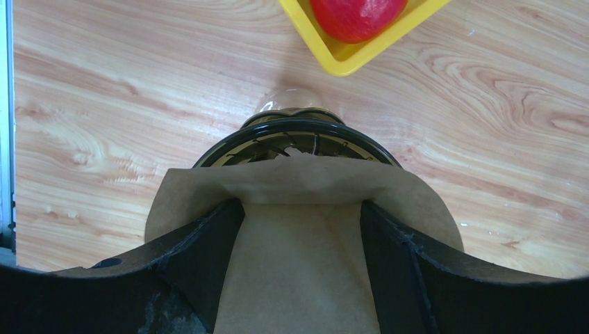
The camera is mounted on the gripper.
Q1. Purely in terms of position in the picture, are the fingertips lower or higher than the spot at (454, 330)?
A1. higher

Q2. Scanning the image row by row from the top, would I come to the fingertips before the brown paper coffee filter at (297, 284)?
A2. yes

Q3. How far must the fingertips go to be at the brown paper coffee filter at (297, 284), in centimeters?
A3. 3.8

